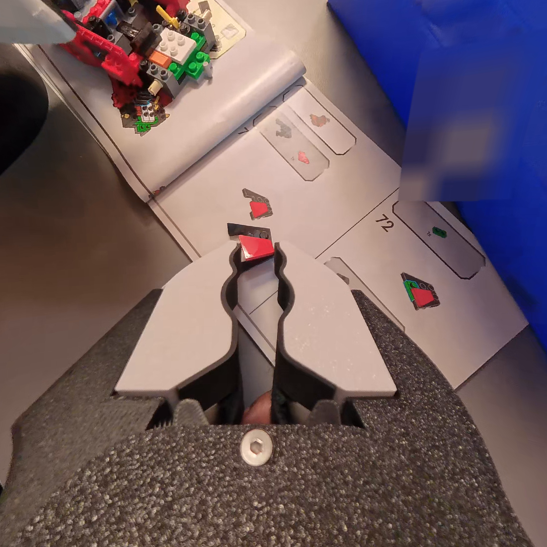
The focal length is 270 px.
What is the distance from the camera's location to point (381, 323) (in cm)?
8.4

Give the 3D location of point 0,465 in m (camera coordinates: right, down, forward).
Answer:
(-0.153, 0.107, 0.148)

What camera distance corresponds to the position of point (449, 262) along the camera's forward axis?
0.146 meters

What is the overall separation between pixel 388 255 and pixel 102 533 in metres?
0.147

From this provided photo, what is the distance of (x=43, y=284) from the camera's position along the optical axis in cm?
16.0

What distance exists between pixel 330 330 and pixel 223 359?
0.032 metres

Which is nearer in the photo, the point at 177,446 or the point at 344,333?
the point at 177,446

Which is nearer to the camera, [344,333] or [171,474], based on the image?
[171,474]

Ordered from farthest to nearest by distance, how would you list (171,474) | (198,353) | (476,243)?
(476,243), (198,353), (171,474)

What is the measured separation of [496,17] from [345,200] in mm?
85

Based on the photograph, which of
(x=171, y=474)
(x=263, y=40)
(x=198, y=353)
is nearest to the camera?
(x=171, y=474)

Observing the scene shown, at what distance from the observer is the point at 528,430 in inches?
5.30

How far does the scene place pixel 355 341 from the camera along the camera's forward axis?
78 millimetres

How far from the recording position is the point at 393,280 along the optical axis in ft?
0.481

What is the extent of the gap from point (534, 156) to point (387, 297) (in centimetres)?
7.9

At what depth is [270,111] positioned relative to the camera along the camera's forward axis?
0.538 feet

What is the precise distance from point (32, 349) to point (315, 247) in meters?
0.178

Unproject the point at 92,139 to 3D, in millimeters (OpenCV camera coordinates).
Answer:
(-122, -91, 172)

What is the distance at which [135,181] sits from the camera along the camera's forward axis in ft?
0.501

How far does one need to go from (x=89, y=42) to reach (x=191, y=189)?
0.107m

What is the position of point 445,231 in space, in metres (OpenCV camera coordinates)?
(0.092, -0.023, 0.148)

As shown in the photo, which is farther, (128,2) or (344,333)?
(128,2)

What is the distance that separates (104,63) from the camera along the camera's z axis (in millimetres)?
152
